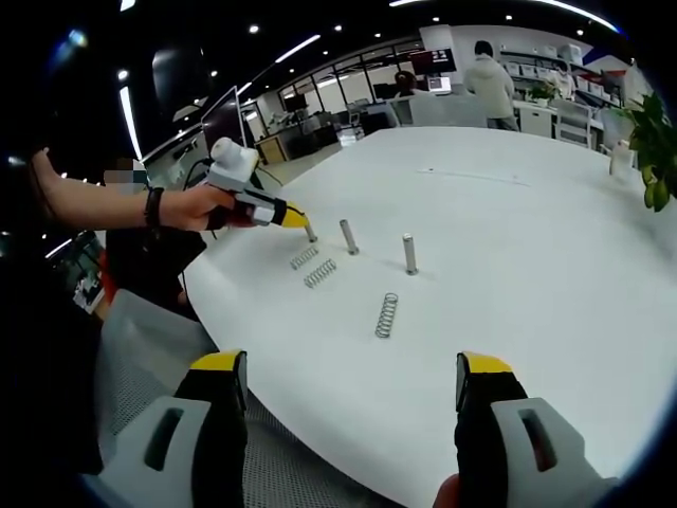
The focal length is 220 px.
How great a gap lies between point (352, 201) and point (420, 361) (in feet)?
1.249

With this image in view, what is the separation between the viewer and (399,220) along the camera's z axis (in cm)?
38.7

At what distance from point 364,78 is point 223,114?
5.990 m

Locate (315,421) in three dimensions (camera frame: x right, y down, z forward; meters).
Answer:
(-0.031, 0.160, 0.176)

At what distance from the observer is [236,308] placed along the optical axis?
33.4 centimetres

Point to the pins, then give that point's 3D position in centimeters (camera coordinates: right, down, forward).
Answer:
(346,235), at (-0.1, -3.4, 33.0)

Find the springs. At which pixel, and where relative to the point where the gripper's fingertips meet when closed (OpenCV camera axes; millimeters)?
(319, 274), offset (-46, -38, 213)

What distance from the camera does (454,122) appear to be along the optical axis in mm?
1025

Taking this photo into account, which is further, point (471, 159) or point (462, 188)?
point (471, 159)

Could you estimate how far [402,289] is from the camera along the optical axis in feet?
0.892

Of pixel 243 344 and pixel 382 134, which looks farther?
pixel 382 134

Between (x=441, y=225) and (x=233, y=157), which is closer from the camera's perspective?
(x=233, y=157)

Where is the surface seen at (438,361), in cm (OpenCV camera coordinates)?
(8.9, 10.0, 19.0)

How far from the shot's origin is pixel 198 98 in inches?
136.55

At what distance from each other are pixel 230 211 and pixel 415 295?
0.990ft

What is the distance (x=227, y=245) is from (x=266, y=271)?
0.763 ft

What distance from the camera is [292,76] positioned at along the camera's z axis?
4514 millimetres

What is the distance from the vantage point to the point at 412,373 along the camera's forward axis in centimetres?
19.1

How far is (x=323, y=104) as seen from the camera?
5005mm
